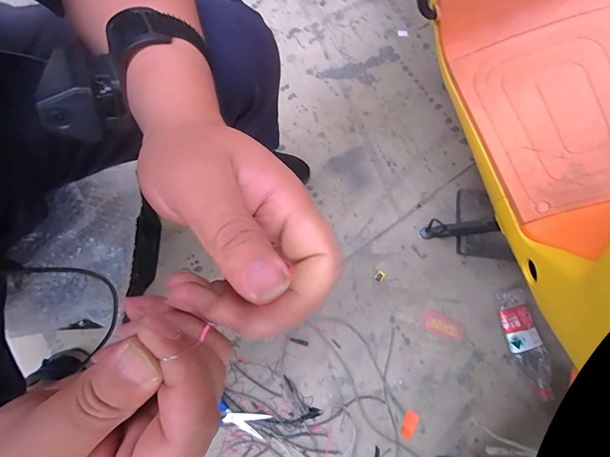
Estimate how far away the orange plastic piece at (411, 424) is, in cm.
65.7
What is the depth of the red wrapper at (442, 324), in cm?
71.3
